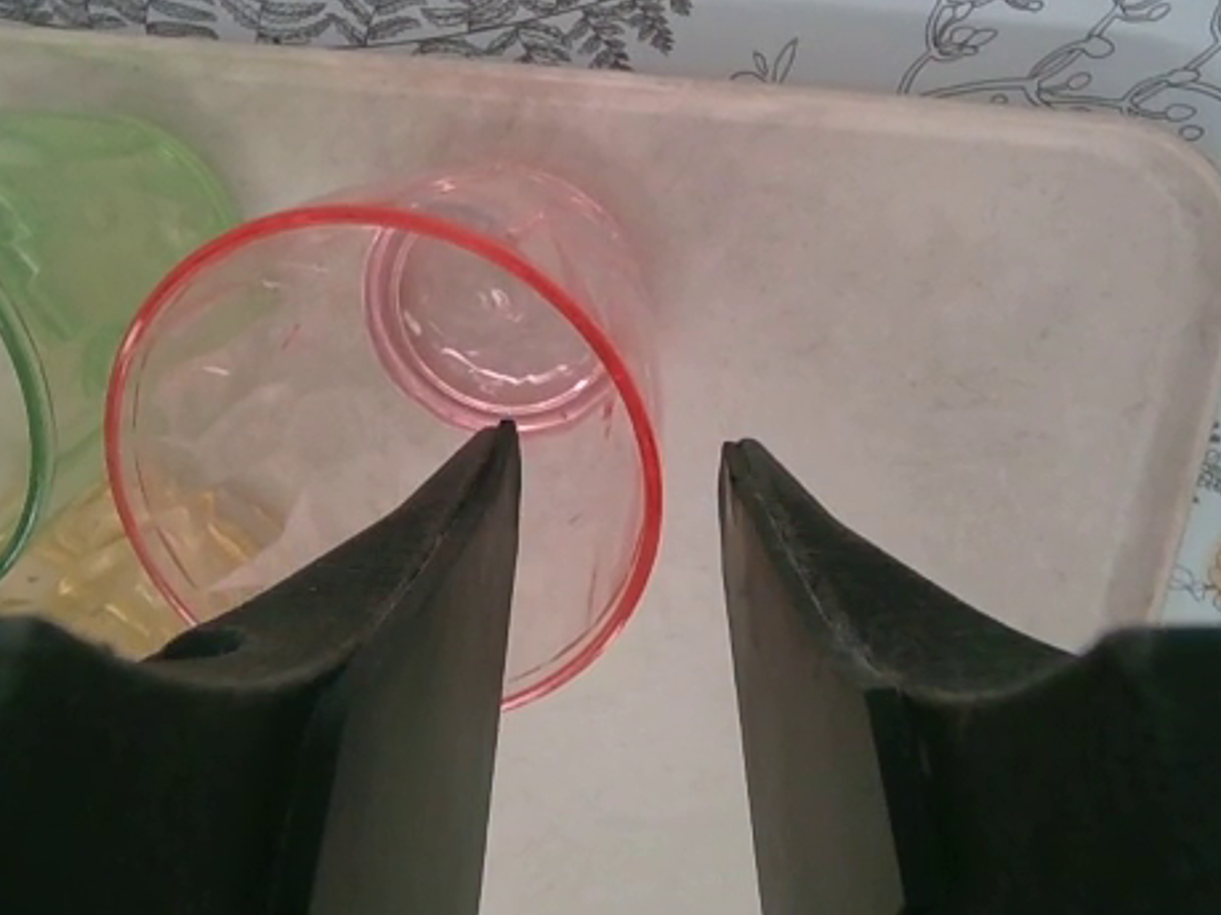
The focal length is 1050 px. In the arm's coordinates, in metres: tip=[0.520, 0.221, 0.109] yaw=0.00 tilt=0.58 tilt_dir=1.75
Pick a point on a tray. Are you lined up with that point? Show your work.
Tray: pixel (964, 309)
Where the gripper would land: (671, 294)
Offset right in the image ~ 0.063 m
Offset up in the image ~ -0.002 m
Image right, in the arm's axes = (cos(yaw), sin(yaw)) = (cos(0.00), sin(0.00)) = (1.000, 0.000)
Image up, in the arm's axes = (-sin(yaw), cos(yaw)) = (0.000, 1.000)
Move = offset right * image right + offset up * image up = 0.063 * (1.000, 0.000) + (-0.002) * (0.000, 1.000) = (0.063, -0.002) m
Target = tip + move = (0.520, 0.221) + (0.063, -0.002) = (0.583, 0.219) m
Distance to move = sqrt(0.063**2 + (-0.002)**2) = 0.063 m
Lined up (within 0.02 m)? 0.063 >= 0.02, so no
